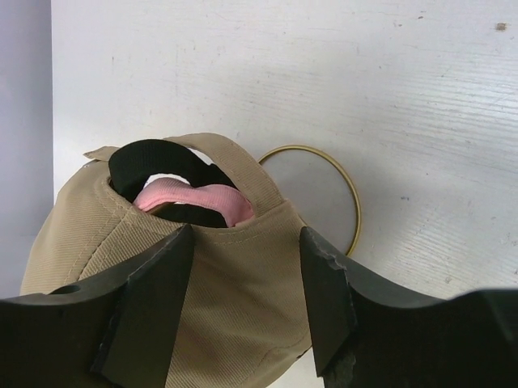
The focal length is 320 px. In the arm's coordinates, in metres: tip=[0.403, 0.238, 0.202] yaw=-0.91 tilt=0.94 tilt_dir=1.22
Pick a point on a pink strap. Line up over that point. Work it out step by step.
Pink strap: pixel (222, 198)
Spot straight below the gripper: (245, 233)
Gap right in the picture ≈ -0.004 m
Gap up in the picture ≈ 0.018 m
Picture right, in the arm's axes = (cos(yaw), sin(yaw)) = (cos(-0.91), sin(-0.91)) = (0.614, -0.790)
Picture up, in the arm's axes = (-sin(yaw), cos(yaw)) = (0.790, 0.614)
Move = gap right × picture right + gap up × picture up = -0.004 × (0.614, -0.790) + 0.018 × (0.790, 0.614) = (0.012, 0.014) m
Target = tip + move = (0.403, 0.238) + (0.012, 0.014) = (0.415, 0.252) m
Distance to move = √(0.012² + 0.014²) = 0.018 m
Lined up already (within 0.02 m)? 0.018 < 0.02, so yes
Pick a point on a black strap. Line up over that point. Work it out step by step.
Black strap: pixel (141, 159)
Spot straight below the gripper: (245, 233)
Gap right in the picture ≈ -0.031 m
Gap up in the picture ≈ 0.035 m
Picture right, in the arm's axes = (cos(yaw), sin(yaw)) = (cos(-0.91), sin(-0.91)) = (0.614, -0.790)
Picture up, in the arm's axes = (-sin(yaw), cos(yaw)) = (0.790, 0.614)
Move = gap right × picture right + gap up × picture up = -0.031 × (0.614, -0.790) + 0.035 × (0.790, 0.614) = (0.009, 0.046) m
Target = tip + move = (0.403, 0.238) + (0.009, 0.046) = (0.412, 0.284) m
Distance to move = √(0.009² + 0.046²) = 0.047 m
Lined up already (within 0.02 m)? 0.047 ≥ 0.02, so no
